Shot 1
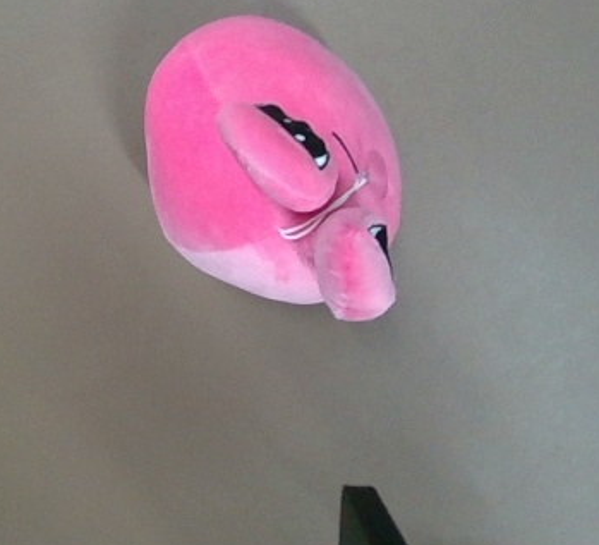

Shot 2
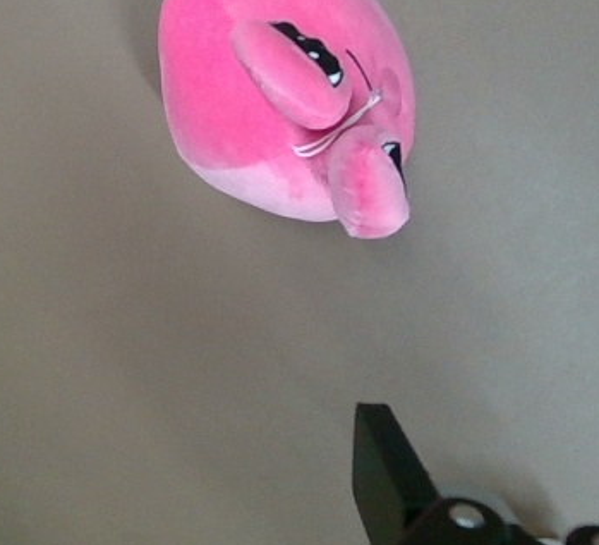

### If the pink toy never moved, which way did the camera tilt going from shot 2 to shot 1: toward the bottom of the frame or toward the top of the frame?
toward the top of the frame

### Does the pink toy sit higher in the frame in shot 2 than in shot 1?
yes

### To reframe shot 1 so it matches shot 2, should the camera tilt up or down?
down

